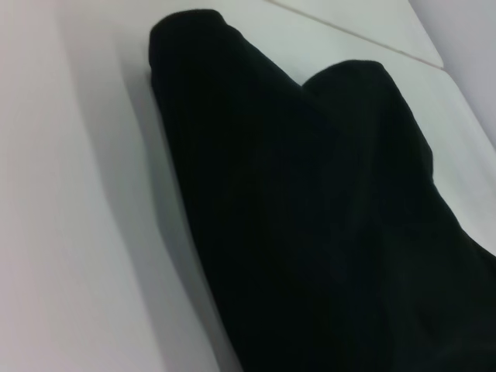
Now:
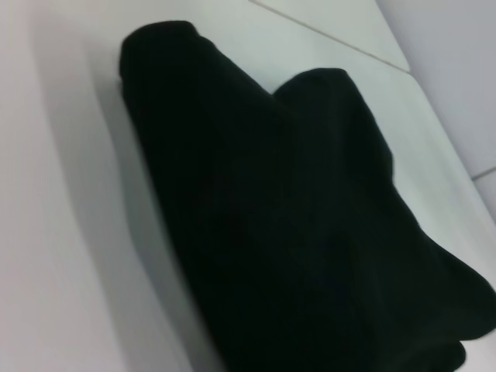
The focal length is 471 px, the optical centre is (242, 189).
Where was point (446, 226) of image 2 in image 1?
[487, 230]
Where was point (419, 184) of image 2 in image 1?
[457, 185]
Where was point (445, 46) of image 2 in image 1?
[480, 39]
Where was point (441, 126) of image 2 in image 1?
[478, 124]
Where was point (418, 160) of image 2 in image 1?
[455, 160]
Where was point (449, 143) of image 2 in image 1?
[488, 141]
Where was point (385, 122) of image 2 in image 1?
[419, 121]
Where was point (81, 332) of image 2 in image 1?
out of view
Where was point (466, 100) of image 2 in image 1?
out of view
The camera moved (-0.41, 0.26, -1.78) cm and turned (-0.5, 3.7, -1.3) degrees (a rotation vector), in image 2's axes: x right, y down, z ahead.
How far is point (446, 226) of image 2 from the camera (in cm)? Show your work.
Match in image 1: (487, 230)
Lens distortion: small
With the camera's turn undone = (487, 230) rotated by (0.5, -3.7, 1.3) degrees = (448, 230)
Disparity in y = 230 - 226 = 4 px, too small to triangulate
Depth ≈ 55.4 cm
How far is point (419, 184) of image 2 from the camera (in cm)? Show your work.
Match in image 1: (457, 185)
Lens distortion: small
With the camera's turn undone = (457, 185) rotated by (0.5, -3.7, 1.3) degrees = (421, 185)
Disparity in x = 421 - 419 = 2 px, too small to triangulate
Depth ≈ 55.5 cm
